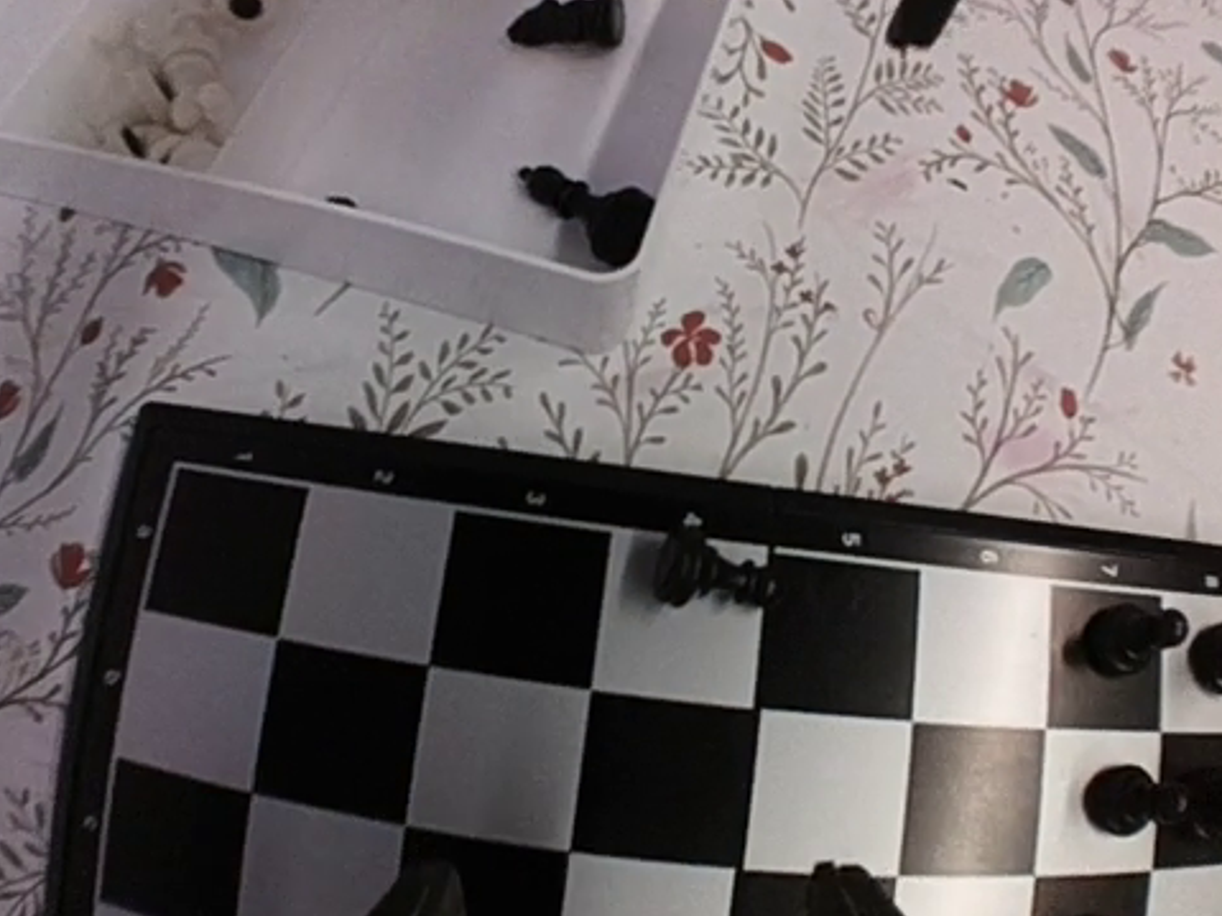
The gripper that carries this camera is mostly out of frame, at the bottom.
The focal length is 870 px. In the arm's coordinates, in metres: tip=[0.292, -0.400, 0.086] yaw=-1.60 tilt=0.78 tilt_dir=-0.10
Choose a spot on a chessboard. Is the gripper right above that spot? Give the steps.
Chessboard: pixel (376, 654)
Spot straight below the gripper: (615, 848)
Error right in the image: about -0.046 m
Error up in the image: about 0.037 m
Image right, in the arm's axes = (cos(yaw), sin(yaw)) = (cos(-1.60), sin(-1.60)) = (-0.029, -1.000)
Image up, in the arm's axes = (-sin(yaw), cos(yaw)) = (1.000, -0.029)
Move = error right * image right + error up * image up = -0.046 * (-0.029, -1.000) + 0.037 * (1.000, -0.029) = (0.038, 0.045) m
Target = tip + move = (0.292, -0.400) + (0.038, 0.045) = (0.330, -0.355) m
Length of the move = sqrt(0.038^2 + 0.045^2) = 0.059 m
Lined up (within 0.02 m)? 0.059 >= 0.02, so no
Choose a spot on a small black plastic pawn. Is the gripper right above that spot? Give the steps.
Small black plastic pawn: pixel (616, 220)
Spot straight below the gripper: (615, 848)
Error right in the image: about 0.000 m
Error up in the image: about 0.135 m
Image right, in the arm's axes = (cos(yaw), sin(yaw)) = (cos(-1.60), sin(-1.60)) = (-0.029, -1.000)
Image up, in the arm's axes = (-sin(yaw), cos(yaw)) = (1.000, -0.029)
Move = error right * image right + error up * image up = 0.000 * (-0.029, -1.000) + 0.135 * (1.000, -0.029) = (0.135, -0.004) m
Target = tip + move = (0.292, -0.400) + (0.135, -0.004) = (0.427, -0.404) m
Length of the move = sqrt(0.135^2 + (-0.004)^2) = 0.135 m
Lined up (within 0.02 m)? 0.135 >= 0.02, so no
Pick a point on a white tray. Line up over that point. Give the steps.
White tray: pixel (389, 95)
Spot straight below the gripper: (615, 848)
Error right in the image: about -0.062 m
Error up in the image: about 0.186 m
Image right, in the arm's axes = (cos(yaw), sin(yaw)) = (cos(-1.60), sin(-1.60)) = (-0.029, -1.000)
Image up, in the arm's axes = (-sin(yaw), cos(yaw)) = (1.000, -0.029)
Move = error right * image right + error up * image up = -0.062 * (-0.029, -1.000) + 0.186 * (1.000, -0.029) = (0.188, 0.057) m
Target = tip + move = (0.292, -0.400) + (0.188, 0.057) = (0.480, -0.343) m
Length of the move = sqrt(0.188^2 + 0.057^2) = 0.196 m
Already lined up (within 0.02 m)? 0.196 >= 0.02, so no
